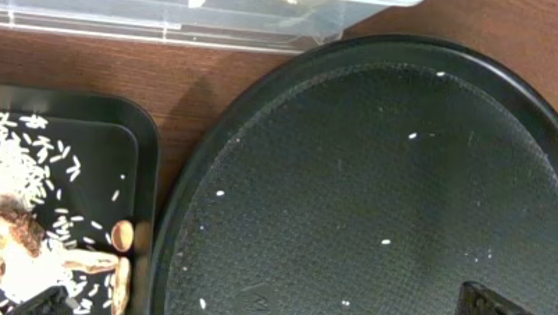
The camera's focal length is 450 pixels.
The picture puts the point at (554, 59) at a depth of 38.2 cm.
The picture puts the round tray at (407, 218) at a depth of 32.5 cm.
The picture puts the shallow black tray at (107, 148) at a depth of 26.6 cm.
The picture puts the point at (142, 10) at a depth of 25.0 cm.
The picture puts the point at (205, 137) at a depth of 26.5 cm.
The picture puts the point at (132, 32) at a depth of 27.6 cm.
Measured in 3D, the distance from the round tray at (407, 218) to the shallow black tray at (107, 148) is 20.8 cm.
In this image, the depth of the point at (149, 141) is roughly 25.5 cm.
